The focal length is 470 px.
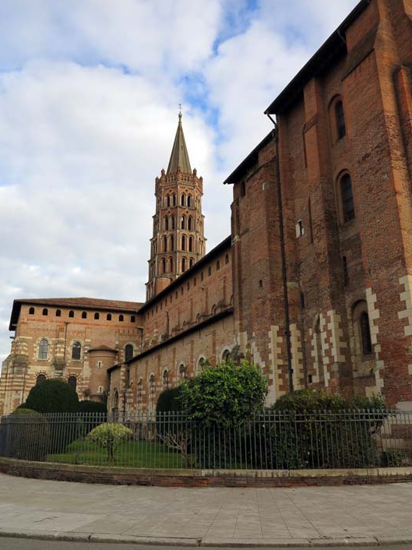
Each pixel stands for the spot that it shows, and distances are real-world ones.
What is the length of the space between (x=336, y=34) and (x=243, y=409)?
49.7ft

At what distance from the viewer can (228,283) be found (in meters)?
31.7

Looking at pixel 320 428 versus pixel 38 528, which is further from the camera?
pixel 320 428

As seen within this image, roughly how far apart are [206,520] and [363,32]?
17485 mm

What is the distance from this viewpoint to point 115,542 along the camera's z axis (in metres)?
6.53

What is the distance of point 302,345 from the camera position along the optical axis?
19.9 meters

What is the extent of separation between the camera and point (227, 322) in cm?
2587

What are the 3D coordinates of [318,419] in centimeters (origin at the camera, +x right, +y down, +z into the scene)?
(287, 370, 1208)

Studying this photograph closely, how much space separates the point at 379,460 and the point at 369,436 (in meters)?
1.02

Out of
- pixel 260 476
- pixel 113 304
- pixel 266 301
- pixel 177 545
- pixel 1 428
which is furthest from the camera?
pixel 113 304

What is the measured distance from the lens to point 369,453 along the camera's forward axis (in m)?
11.6

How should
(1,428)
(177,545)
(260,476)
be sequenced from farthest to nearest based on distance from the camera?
(1,428) → (260,476) → (177,545)

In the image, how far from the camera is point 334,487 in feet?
34.5

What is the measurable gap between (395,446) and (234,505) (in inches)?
265

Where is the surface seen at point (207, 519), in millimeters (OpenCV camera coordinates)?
(24, 3940, 7609)

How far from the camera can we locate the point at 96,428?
1405cm

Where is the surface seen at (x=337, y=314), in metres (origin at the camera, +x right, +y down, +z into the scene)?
(4.83, 1.44, 17.28)

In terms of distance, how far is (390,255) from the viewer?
48.1 feet

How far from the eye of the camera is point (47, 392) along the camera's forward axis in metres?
23.5

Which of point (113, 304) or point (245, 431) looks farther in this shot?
point (113, 304)

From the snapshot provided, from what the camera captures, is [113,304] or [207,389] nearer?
[207,389]

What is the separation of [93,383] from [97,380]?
24.1 inches

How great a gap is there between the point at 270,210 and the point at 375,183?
7141 mm
